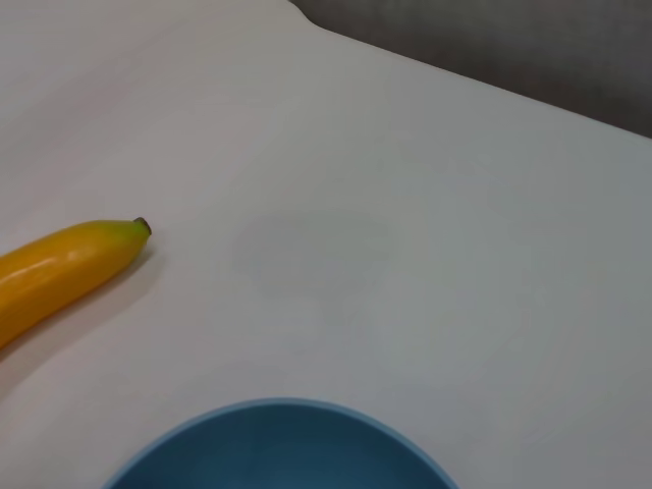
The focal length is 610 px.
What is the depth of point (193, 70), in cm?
51.6
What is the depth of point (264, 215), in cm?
40.2
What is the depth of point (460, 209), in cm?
41.0
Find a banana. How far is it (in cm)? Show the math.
Position in the image: (61, 269)
Edge pixels: (43, 237), (81, 298)
Size in pixels = √((81 − 43)² + (298 − 237)²) = 72 px
Real size ≈ 3.9 cm
Depth = focal length × real size ÷ size in pixels = 610 × 3.9 ÷ 72 = 33.0 cm
